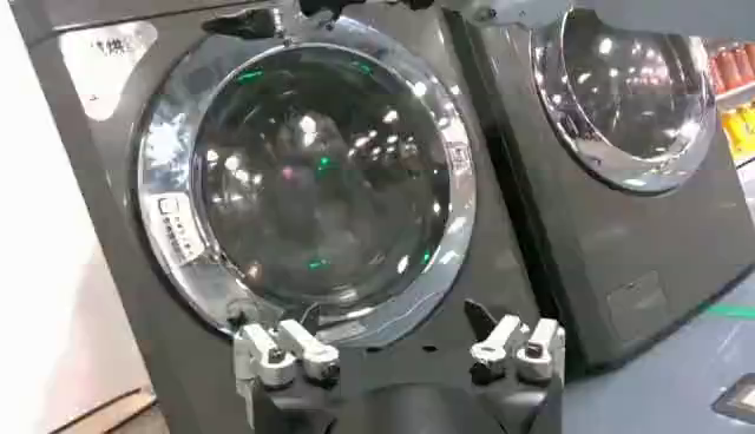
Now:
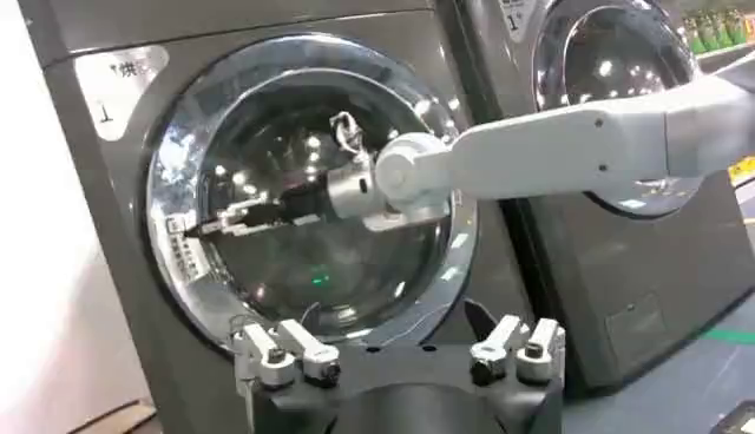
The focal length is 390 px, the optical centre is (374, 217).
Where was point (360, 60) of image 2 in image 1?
[355, 36]
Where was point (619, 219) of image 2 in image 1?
[622, 197]
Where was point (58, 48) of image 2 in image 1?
[42, 26]
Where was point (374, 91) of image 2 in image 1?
[371, 69]
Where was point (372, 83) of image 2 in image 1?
[368, 59]
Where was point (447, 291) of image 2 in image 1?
[446, 273]
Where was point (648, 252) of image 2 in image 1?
[649, 231]
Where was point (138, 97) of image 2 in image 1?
[126, 75]
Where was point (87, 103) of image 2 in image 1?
[74, 81]
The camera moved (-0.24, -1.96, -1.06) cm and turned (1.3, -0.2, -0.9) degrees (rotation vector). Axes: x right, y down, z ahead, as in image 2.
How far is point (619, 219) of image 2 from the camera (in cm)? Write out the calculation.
Same point in image 1: (622, 197)
Lens distortion: small
Without the rotation = (622, 197) rotated by (-1.3, 0.2, 0.9) degrees = (624, 210)
Shift in y = 210 − 219 = -9 px, too small to triangulate
Estimated depth ≈ 82.4 cm
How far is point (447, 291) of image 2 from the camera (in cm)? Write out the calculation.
Same point in image 1: (446, 273)
Lens distortion: small
Without the rotation = (446, 273) rotated by (-1.3, 0.2, 0.9) degrees = (447, 283)
Shift in y = 283 − 291 = -8 px, too small to triangulate
Estimated depth ≈ 69.1 cm
